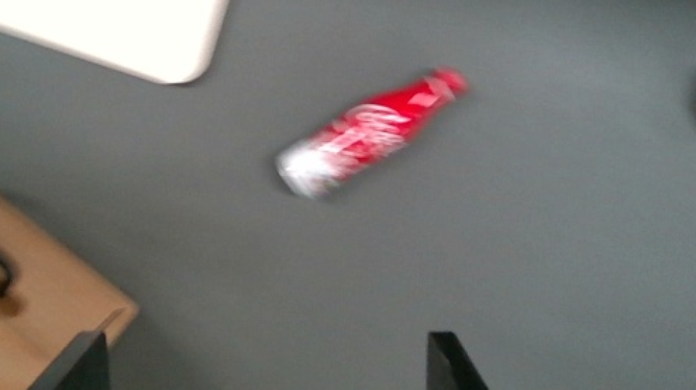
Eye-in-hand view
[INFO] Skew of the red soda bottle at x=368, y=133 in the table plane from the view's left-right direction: 32°
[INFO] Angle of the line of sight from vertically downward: 13°
